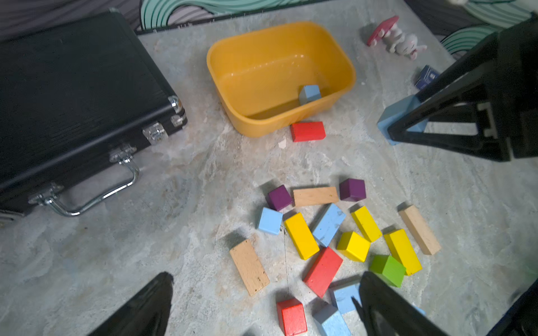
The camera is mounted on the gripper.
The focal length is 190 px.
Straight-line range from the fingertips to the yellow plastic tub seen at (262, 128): 23 cm.
